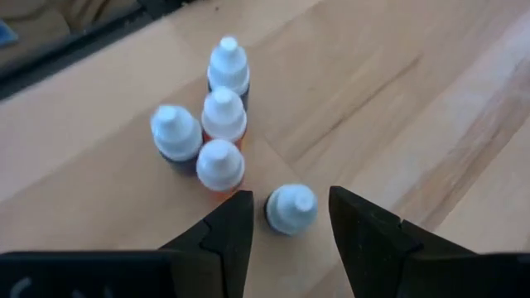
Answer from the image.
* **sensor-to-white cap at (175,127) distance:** 8.8 centimetres.
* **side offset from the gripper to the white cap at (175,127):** Left by 4.0 centimetres.
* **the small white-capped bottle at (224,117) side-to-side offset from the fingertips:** Left by 2.5 centimetres.
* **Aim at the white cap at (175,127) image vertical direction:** Up.
